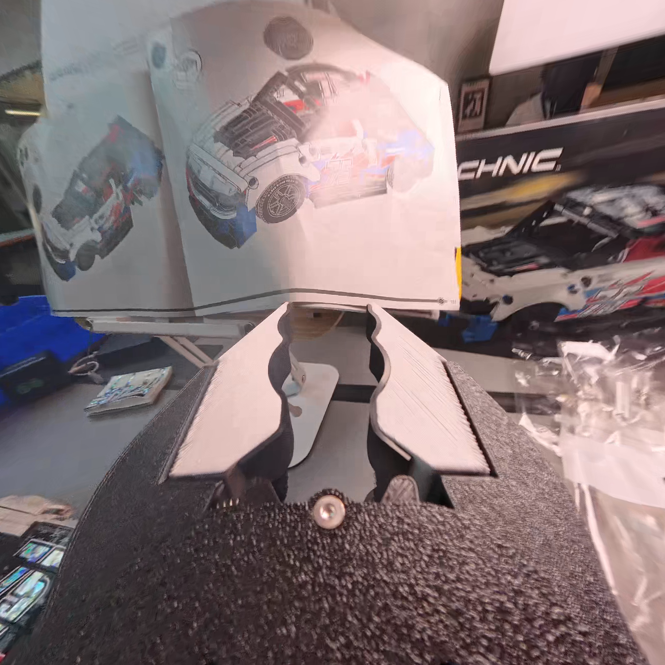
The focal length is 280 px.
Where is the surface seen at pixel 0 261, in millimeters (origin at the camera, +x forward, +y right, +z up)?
(2699, -3215, 689)

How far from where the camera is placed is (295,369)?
0.352 meters

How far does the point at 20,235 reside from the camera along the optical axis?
101.47 inches

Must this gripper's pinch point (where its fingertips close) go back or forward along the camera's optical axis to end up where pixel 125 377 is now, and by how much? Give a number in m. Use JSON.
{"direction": "forward", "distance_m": 0.315}

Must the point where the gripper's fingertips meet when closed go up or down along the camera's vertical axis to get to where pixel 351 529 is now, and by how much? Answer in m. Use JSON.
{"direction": "down", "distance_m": 0.049}

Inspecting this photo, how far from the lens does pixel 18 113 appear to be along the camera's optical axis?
382.5 centimetres

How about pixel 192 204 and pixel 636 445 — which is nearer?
pixel 192 204

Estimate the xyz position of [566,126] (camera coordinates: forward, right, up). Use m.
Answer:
(0.233, 0.195, 0.172)

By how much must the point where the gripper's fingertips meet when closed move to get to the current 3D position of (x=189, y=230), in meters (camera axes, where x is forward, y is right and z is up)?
(0.045, -0.101, 0.058)

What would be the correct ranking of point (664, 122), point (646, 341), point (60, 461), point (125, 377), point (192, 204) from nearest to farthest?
point (192, 204) < point (664, 122) < point (646, 341) < point (60, 461) < point (125, 377)

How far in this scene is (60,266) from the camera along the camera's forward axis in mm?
293

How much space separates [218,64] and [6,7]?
5771 mm

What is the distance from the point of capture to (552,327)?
0.329 metres

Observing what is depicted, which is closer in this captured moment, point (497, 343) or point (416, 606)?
point (416, 606)

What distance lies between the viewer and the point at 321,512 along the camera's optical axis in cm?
5.2

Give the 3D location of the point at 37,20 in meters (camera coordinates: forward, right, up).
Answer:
(3.115, -3.292, 3.482)

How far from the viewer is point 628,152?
0.739ft

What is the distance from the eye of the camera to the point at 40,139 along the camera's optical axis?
0.907ft

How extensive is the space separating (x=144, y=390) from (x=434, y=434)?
467 millimetres

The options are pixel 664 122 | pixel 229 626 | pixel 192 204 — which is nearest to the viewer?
pixel 229 626

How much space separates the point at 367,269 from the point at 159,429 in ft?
0.427

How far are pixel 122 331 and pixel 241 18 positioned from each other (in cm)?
25.8

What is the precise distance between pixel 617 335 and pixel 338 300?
13.34 inches

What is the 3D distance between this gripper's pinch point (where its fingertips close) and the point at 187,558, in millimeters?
121

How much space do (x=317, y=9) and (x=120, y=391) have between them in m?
0.509

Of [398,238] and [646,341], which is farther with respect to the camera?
[646,341]

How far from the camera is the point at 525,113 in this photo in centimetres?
28.6
